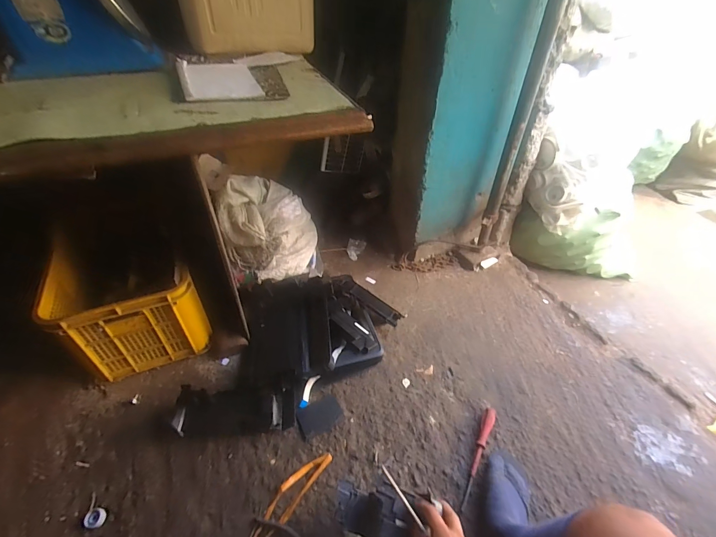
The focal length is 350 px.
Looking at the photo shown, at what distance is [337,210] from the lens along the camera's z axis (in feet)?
4.858

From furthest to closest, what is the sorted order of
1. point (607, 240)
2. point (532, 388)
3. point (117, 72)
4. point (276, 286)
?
point (607, 240) > point (276, 286) > point (532, 388) > point (117, 72)

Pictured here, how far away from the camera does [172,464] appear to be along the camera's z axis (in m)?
0.902

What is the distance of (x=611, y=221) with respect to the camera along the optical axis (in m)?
1.502

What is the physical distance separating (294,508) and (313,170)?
1112 mm

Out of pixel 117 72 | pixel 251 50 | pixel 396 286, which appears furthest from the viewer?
pixel 396 286

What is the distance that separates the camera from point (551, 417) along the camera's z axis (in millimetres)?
1007

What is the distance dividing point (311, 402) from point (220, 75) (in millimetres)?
870

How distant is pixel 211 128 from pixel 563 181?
120.5 cm

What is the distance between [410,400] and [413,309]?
0.342 meters

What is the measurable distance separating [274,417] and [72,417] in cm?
56.3

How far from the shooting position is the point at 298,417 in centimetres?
98.0

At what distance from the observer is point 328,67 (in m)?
1.184

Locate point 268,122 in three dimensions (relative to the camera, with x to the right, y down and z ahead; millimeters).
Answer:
(-173, -281, 681)

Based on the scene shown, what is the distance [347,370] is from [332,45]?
1.050 meters

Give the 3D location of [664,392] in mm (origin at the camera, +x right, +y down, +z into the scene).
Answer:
(928, 375, 1068)

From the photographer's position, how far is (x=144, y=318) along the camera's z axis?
3.135 feet

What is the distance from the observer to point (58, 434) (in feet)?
3.111

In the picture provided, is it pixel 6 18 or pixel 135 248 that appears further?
pixel 135 248

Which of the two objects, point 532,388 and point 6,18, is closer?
point 6,18

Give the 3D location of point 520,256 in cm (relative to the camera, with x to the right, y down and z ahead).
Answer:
(72.8, -5.5, 158.1)

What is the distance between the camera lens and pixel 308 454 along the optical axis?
930 millimetres

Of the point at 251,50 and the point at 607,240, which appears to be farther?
the point at 607,240
